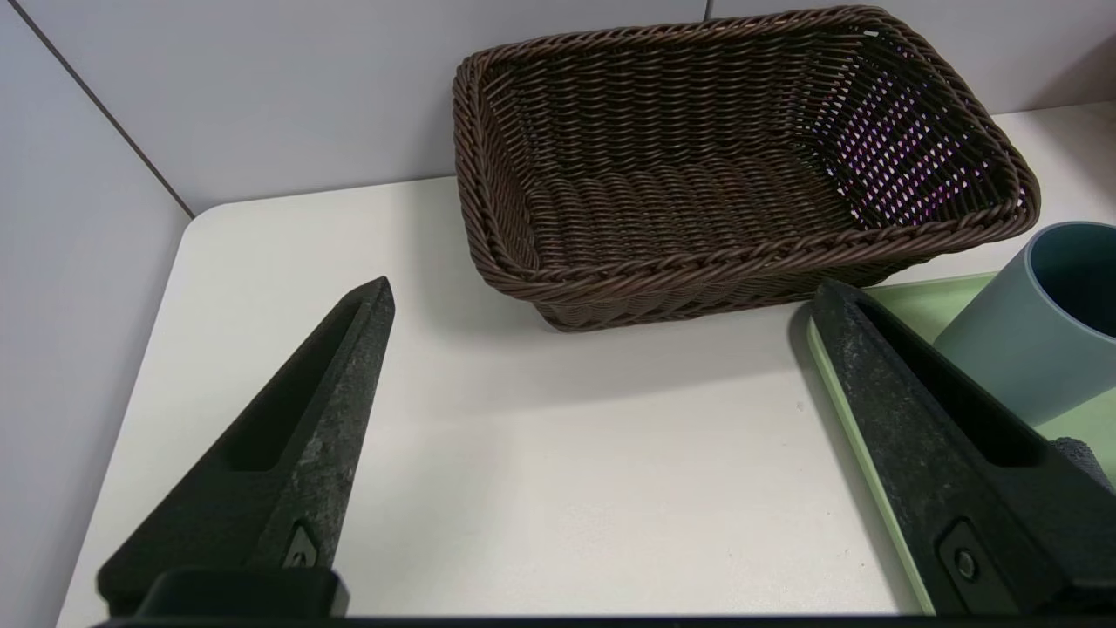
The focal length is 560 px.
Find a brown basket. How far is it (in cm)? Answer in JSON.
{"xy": [742, 166], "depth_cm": 42.7}
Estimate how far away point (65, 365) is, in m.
0.319
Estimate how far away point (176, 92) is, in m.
0.366
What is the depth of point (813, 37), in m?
0.375
